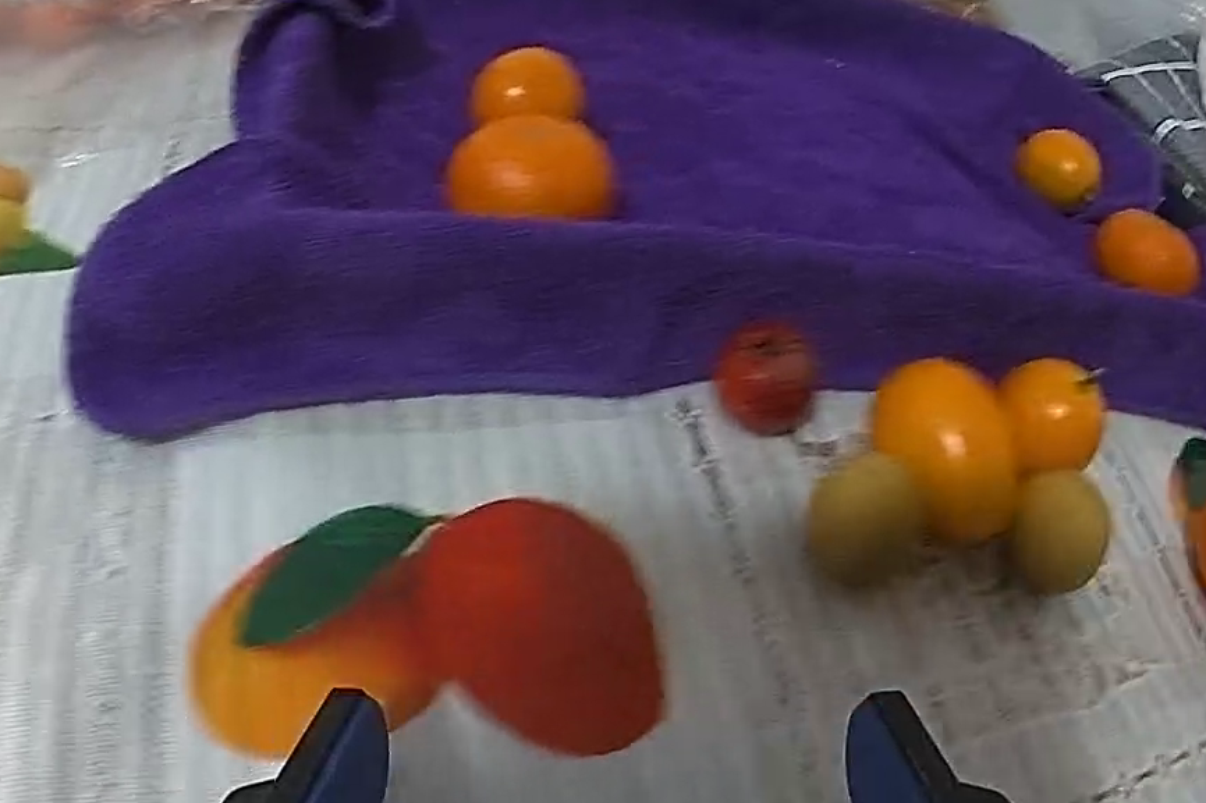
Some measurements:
**Seen by the camera, which item is not farther left, the smaller orange at (x=1137, y=249) or the small greenish-brown round fruit at (x=866, y=514)?
A) the small greenish-brown round fruit
B) the smaller orange**
B

**If the photo is trimmed a little at a time from the top, which of the large orange at (x=936, y=414) or the smaller orange at (x=1137, y=249) gets cut off first?
A) the large orange
B) the smaller orange**
B

**Would `dist(the smaller orange at (x=1137, y=249)) < dist(the large orange at (x=936, y=414))` evaluate to true, with dist measured from the camera?
A) no
B) yes**
A

**Which word wrongly describes where the smaller orange at (x=1137, y=249) is relative to the large orange at (x=936, y=414), left or right?
A) left
B) right**
A

